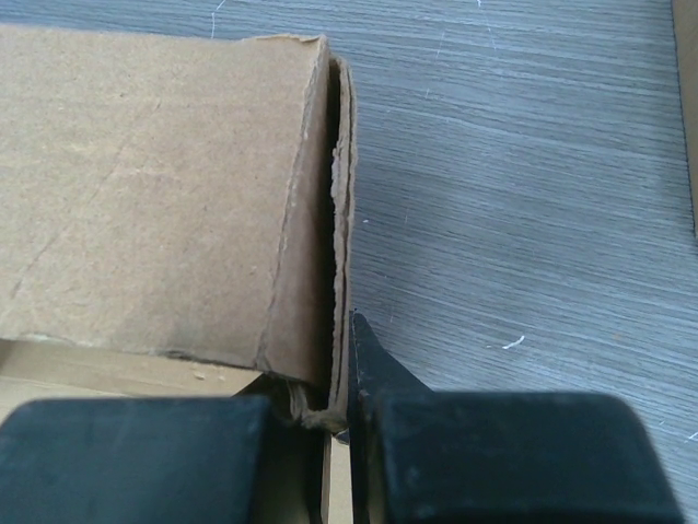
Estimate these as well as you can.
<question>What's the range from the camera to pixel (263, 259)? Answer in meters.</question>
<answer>It's 0.078 meters away.</answer>
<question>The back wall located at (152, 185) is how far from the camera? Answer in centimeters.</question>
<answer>I'd say 8.3 centimeters.</answer>
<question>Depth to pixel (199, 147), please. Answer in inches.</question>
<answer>About 3.4 inches.</answer>
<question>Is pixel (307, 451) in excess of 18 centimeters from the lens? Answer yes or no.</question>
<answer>No</answer>
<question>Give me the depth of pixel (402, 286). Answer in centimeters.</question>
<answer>That's 23.6 centimeters.</answer>
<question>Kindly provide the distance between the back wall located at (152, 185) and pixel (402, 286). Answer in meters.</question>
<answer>The distance is about 0.170 meters.</answer>
